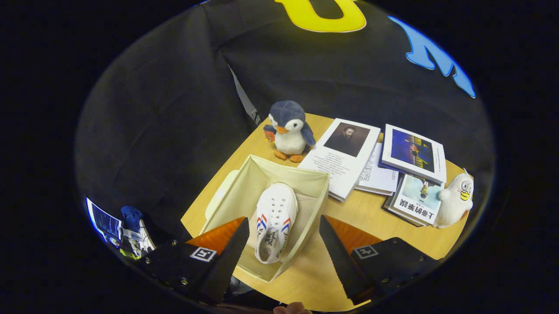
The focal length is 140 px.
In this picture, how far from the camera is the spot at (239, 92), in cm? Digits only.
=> 96.3
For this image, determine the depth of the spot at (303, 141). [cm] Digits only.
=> 43.8
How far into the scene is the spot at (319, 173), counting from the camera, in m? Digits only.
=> 0.261
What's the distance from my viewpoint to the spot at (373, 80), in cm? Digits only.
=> 36.9
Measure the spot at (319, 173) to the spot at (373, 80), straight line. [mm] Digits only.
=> 462
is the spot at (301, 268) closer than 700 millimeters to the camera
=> Yes.
